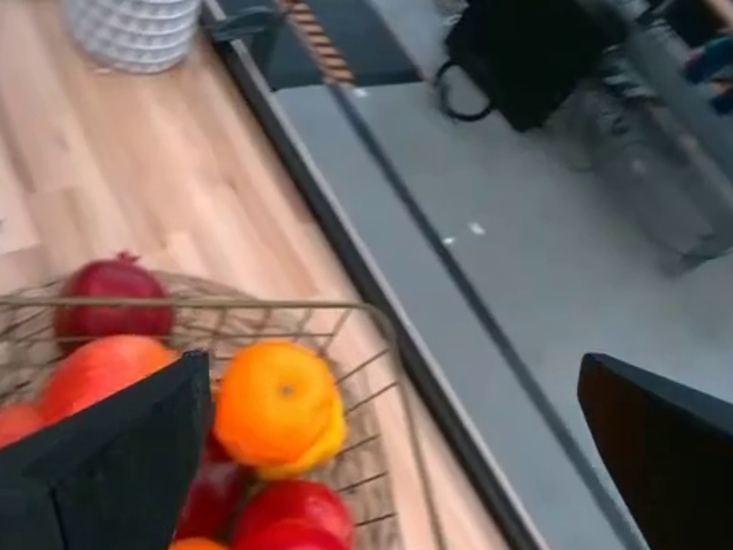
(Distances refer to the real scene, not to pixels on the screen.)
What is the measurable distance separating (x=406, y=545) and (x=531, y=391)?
1383 millimetres

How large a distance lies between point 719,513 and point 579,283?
2.194 m

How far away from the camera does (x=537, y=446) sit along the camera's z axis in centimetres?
161.7

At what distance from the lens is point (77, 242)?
0.435 m

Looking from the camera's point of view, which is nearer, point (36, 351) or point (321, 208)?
point (36, 351)

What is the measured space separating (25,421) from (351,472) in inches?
9.70

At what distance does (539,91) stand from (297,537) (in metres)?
2.378

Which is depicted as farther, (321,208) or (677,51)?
(677,51)

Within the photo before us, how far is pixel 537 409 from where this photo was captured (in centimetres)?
169.1

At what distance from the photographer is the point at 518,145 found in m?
2.427

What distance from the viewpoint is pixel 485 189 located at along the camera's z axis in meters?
2.147

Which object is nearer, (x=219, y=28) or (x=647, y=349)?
(x=219, y=28)

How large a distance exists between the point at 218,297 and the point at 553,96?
2198 millimetres

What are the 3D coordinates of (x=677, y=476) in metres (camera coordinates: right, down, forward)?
(0.048, 0.031, 0.081)

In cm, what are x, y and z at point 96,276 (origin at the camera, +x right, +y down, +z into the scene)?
(-17.9, 0.1, 34.4)

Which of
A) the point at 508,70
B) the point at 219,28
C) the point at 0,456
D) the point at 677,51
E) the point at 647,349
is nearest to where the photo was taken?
the point at 0,456

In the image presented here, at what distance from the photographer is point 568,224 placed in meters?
2.284

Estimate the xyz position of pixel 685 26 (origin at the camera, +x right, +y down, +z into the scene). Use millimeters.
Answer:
(1516, -1179, 2536)

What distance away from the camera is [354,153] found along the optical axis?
1894mm

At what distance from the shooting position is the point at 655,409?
3.36 inches

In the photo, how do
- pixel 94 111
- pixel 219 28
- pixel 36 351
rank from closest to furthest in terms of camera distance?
1. pixel 36 351
2. pixel 94 111
3. pixel 219 28

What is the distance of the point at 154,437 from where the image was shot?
0.259ft

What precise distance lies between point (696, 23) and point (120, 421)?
3135mm
